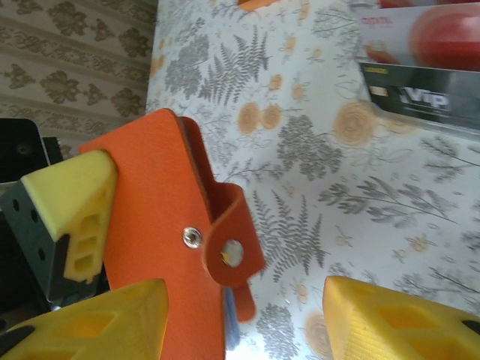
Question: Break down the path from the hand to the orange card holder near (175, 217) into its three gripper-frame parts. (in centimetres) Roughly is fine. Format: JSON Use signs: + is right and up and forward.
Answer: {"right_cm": -3, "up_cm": 1, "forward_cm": 3}

